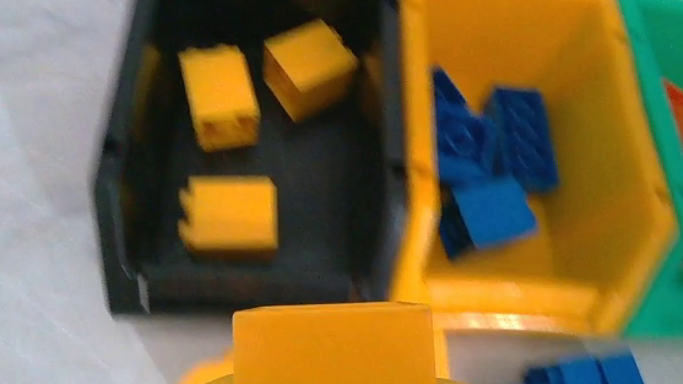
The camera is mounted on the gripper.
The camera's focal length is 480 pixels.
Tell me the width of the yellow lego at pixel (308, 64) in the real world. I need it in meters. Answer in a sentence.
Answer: From the image, the width of the yellow lego at pixel (308, 64) is estimated at 0.049 meters.
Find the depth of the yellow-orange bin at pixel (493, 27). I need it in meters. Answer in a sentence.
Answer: The depth of the yellow-orange bin at pixel (493, 27) is 0.261 meters.
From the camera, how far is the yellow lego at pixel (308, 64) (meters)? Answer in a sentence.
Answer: The yellow lego at pixel (308, 64) has a depth from the camera of 0.260 meters.
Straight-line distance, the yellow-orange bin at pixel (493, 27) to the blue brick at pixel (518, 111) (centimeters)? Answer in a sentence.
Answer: The blue brick at pixel (518, 111) lies at a distance from the yellow-orange bin at pixel (493, 27) of about 5.2 centimeters.
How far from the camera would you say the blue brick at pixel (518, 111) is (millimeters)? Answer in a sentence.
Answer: The range from the camera to the blue brick at pixel (518, 111) is 285 millimeters.
